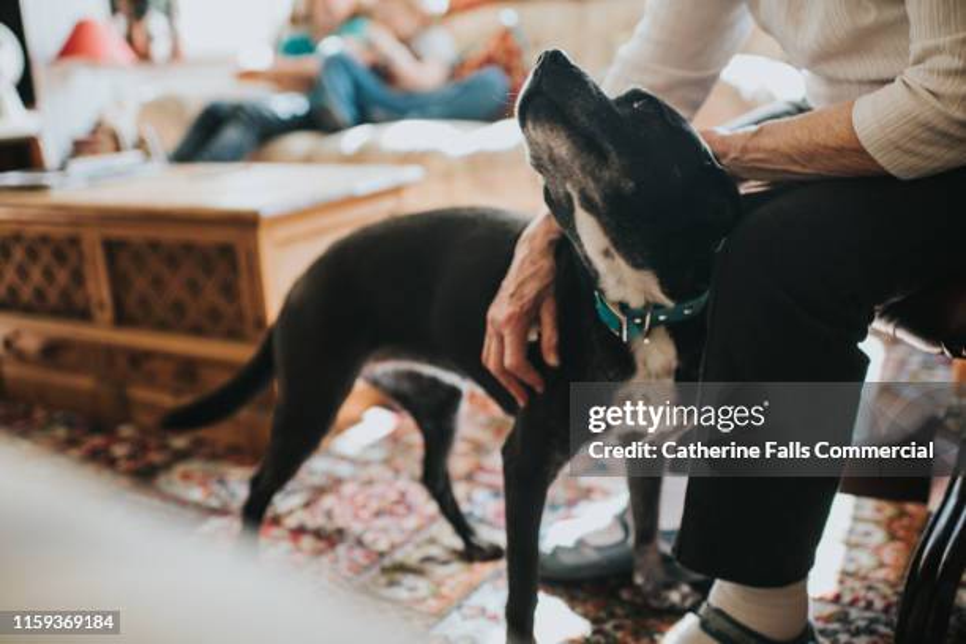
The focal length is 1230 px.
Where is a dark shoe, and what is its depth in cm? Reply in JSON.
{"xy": [589, 559], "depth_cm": 128.1}
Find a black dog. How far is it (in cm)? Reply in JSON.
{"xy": [453, 283], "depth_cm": 113.3}
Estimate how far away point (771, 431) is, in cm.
91.8
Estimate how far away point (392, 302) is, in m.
1.182
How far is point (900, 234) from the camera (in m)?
0.898
